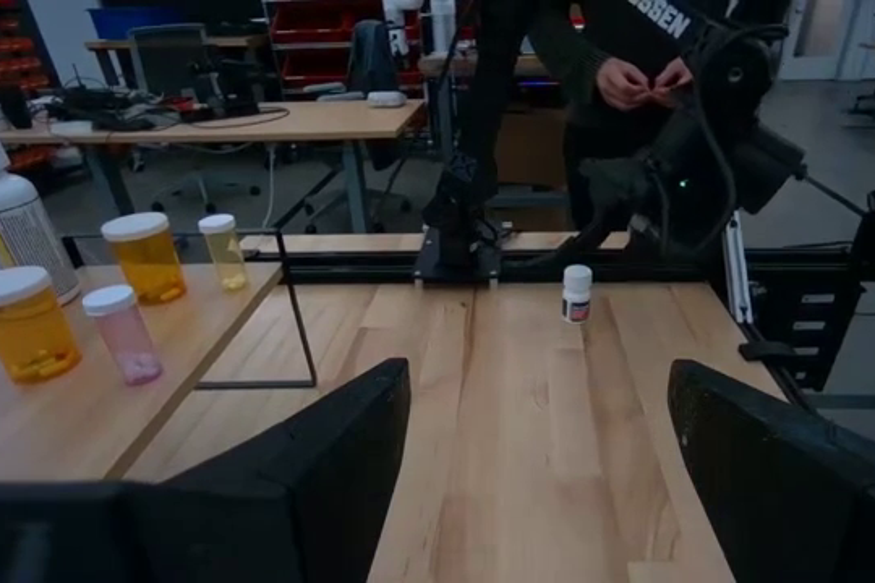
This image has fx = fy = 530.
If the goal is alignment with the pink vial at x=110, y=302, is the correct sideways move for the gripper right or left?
Left
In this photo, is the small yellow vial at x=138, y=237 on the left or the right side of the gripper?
Left
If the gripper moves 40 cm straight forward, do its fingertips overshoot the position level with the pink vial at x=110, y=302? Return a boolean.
True
